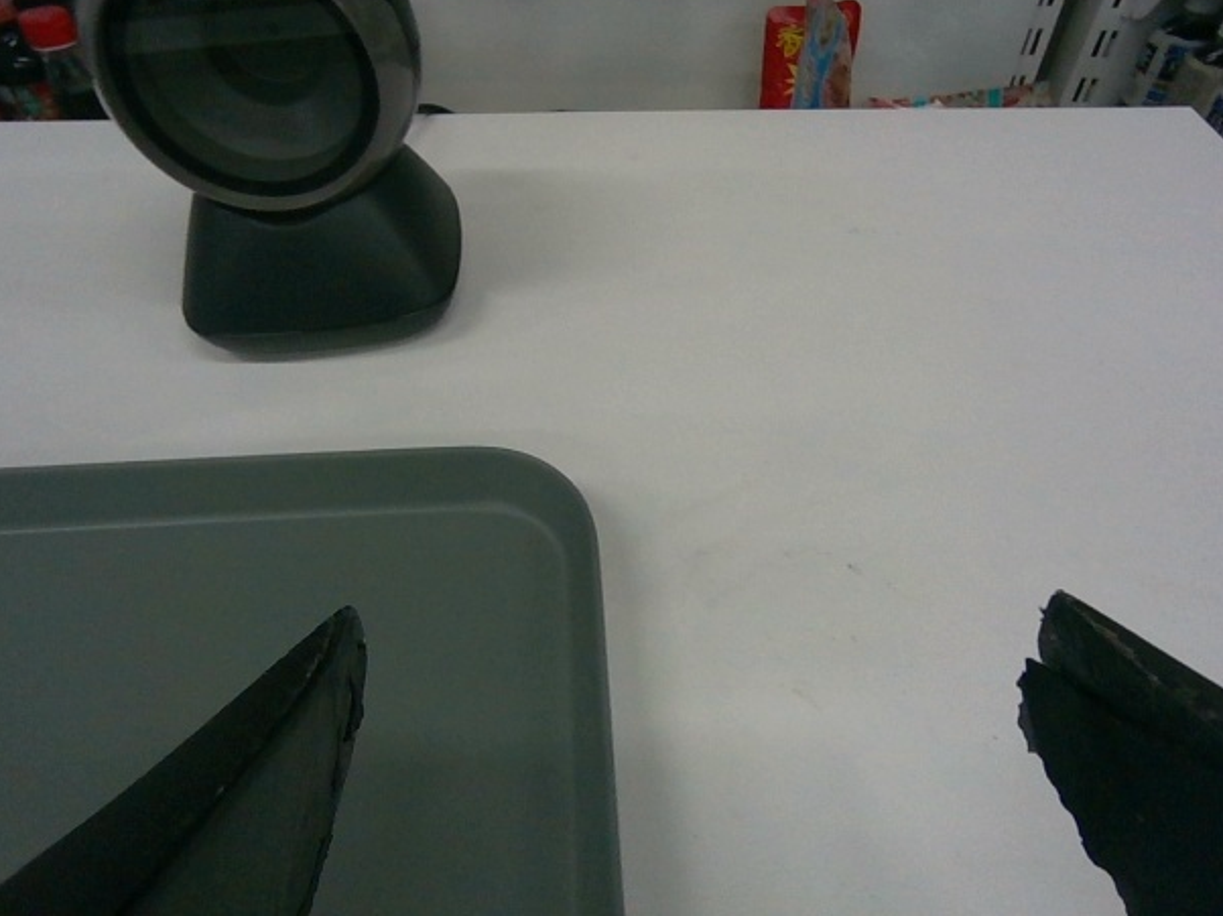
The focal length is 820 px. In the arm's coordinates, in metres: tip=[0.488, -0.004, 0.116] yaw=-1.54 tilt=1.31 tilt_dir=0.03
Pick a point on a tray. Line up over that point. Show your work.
Tray: pixel (129, 592)
Spot straight below the gripper: (667, 888)
Offset right in the image ≈ -0.148 m
Offset up in the image ≈ 0.073 m
Image right, in the arm's axes = (cos(yaw), sin(yaw)) = (cos(-1.54), sin(-1.54)) = (0.031, -1.000)
Image up, in the arm's axes = (-sin(yaw), cos(yaw)) = (1.000, 0.031)
Move = offset right · image right + offset up · image up = -0.148 · (0.031, -1.000) + 0.073 · (1.000, 0.031) = (0.068, 0.150) m
Target = tip + move = (0.488, -0.004) + (0.068, 0.150) = (0.556, 0.146) m
Length of the move = √(0.068² + 0.150²) = 0.165 m
Lined up before the move (within 0.02 m)? 0.165 ≥ 0.02, so no
